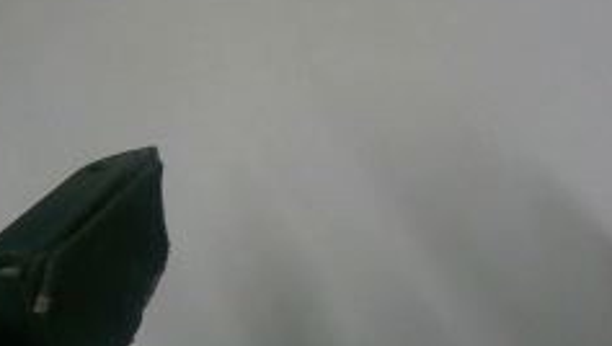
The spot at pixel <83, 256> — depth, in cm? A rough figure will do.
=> 7 centimetres
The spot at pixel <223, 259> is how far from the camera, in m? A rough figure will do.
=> 0.16 metres
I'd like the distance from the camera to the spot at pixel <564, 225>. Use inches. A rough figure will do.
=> 6 inches
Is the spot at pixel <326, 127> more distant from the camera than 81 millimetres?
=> yes
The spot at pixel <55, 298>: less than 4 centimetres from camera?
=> no
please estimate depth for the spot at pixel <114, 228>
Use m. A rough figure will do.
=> 0.08 metres
